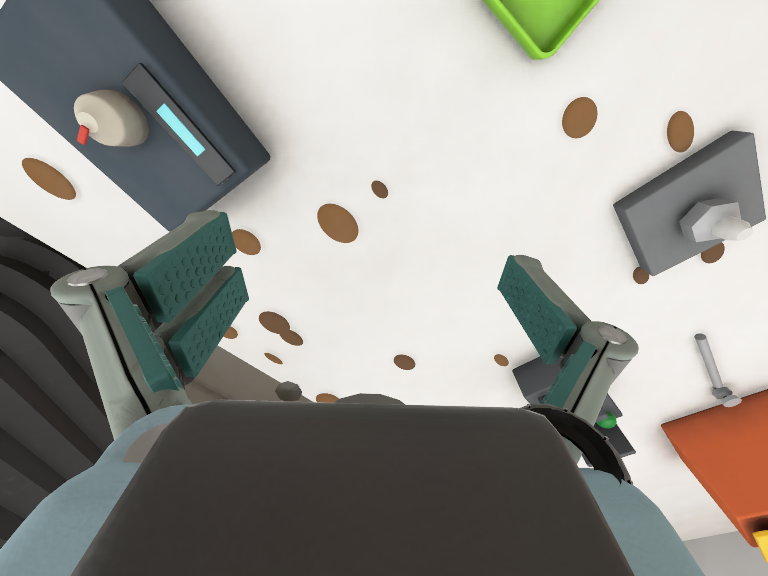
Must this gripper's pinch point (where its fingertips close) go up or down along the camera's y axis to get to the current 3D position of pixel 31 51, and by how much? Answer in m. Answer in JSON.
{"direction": "up", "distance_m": 0.123}

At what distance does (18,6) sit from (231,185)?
0.410 ft

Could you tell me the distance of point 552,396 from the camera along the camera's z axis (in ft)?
0.227

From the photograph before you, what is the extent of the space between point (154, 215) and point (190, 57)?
4.41 inches

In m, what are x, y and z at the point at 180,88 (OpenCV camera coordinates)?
(-0.122, -0.120, 0.173)

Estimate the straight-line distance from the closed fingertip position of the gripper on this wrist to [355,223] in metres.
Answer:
0.148

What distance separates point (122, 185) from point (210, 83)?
0.313 feet

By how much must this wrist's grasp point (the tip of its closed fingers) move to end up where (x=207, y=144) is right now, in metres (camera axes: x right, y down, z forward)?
(-0.109, -0.082, 0.054)

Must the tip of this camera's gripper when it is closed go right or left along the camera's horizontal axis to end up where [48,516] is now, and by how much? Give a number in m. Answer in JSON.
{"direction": "left", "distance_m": 0.033}

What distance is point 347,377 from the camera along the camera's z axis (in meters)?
0.399

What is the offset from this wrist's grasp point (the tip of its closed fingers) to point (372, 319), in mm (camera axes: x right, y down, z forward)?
(-9, 47, 207)

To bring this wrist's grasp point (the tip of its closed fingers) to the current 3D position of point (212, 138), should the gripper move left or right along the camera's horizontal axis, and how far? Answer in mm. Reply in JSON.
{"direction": "left", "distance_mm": 106}

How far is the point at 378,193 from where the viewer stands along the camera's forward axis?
0.254 metres

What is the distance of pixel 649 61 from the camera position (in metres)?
0.203

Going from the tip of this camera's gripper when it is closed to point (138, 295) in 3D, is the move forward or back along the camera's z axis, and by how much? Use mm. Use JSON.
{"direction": "back", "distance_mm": 49}

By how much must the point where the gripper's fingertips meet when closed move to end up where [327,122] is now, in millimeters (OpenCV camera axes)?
(-39, -119, 93)

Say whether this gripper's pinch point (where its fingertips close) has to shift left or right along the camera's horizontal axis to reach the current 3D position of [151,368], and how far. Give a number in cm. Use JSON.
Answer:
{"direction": "left", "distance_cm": 3.9}

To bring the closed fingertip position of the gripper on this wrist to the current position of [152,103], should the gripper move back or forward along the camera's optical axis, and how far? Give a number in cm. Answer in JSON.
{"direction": "forward", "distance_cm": 4.1}

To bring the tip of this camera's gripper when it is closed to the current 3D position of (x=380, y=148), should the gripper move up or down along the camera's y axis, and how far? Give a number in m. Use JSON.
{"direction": "up", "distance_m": 0.104}

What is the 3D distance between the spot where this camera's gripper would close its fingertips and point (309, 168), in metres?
0.155
